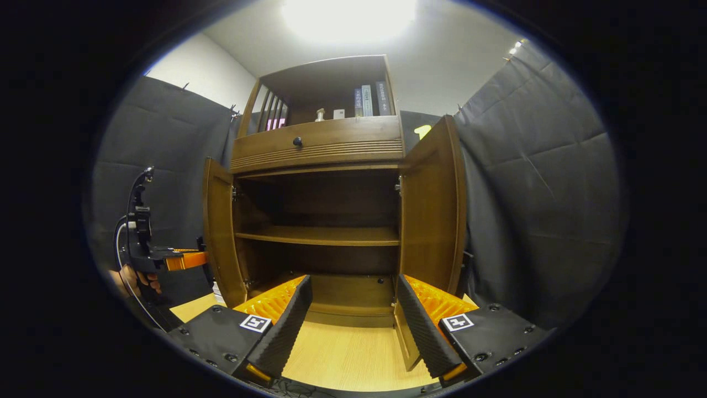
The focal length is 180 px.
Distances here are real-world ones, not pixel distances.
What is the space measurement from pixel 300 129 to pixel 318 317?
0.69 metres

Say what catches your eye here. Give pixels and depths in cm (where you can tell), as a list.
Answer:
- bright lamp (348,14)
- cabinet (321,149): 45.1 cm

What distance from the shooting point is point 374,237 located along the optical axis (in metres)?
0.48

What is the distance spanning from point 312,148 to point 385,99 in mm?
361

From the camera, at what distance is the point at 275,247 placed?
0.73 meters

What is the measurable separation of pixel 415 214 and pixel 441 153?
0.15 m

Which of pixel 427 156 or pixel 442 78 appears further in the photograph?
pixel 442 78

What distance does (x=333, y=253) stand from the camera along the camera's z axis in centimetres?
80.5

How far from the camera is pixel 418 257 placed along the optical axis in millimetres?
282

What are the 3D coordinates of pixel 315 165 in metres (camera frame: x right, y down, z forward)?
(-0.105, -0.116, 0.459)

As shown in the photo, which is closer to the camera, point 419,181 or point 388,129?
point 419,181

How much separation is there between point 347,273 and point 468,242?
0.71m

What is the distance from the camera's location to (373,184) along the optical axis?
759 millimetres

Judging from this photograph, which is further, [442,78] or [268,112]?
[442,78]

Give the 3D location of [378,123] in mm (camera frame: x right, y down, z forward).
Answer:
(65, -242, 432)

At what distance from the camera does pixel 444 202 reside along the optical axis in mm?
182

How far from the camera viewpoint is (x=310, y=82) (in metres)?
0.64

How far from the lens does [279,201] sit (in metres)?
0.80
